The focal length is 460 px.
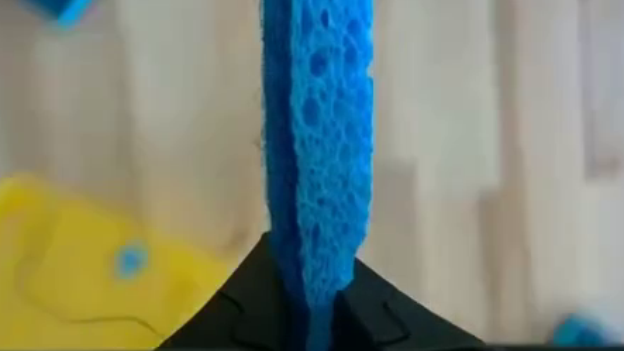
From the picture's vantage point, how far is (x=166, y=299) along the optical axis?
22.9 cm

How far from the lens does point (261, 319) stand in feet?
0.21

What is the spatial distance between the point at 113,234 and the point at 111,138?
1.90 inches

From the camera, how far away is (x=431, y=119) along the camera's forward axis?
235 mm

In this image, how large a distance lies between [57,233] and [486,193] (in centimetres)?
21.8

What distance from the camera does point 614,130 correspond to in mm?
247

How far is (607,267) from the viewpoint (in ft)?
0.84

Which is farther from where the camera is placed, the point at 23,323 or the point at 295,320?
the point at 23,323

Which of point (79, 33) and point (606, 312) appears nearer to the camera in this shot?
point (79, 33)

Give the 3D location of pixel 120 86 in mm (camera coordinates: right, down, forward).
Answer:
(-93, -43, 214)

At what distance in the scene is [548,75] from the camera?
0.786 ft

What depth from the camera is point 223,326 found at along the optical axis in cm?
6.2

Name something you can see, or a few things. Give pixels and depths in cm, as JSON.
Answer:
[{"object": "blue sponge", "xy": [317, 99], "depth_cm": 7.0}]

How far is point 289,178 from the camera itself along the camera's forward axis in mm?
72

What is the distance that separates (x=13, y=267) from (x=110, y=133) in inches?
3.40

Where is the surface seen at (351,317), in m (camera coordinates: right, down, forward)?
(0.006, 0.021, 0.069)

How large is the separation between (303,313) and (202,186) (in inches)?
6.34

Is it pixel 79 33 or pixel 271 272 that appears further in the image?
pixel 79 33
